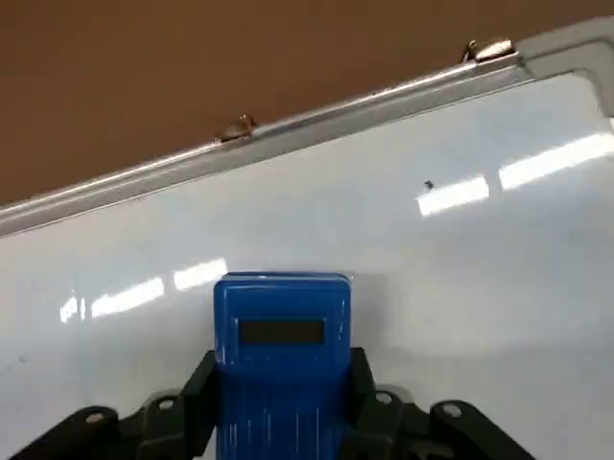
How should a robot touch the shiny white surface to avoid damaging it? gently, without scraping it
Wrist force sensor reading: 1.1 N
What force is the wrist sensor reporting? 1.1 N
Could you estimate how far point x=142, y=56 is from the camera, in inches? 8
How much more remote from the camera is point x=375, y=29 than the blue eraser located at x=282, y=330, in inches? 2
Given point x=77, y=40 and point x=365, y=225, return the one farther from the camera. point x=77, y=40
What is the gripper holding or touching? a blue block-like object, likely an eraser
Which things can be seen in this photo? whiteboard with metal frame, two clips, blue eraser-like object, black gripper fingers, brown background
